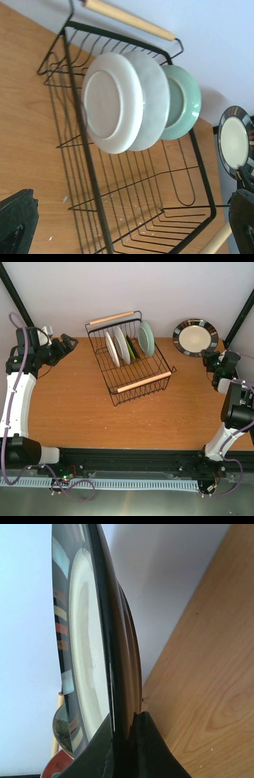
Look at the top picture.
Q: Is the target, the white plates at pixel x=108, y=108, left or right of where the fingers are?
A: left
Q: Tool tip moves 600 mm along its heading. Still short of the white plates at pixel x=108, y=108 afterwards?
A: no
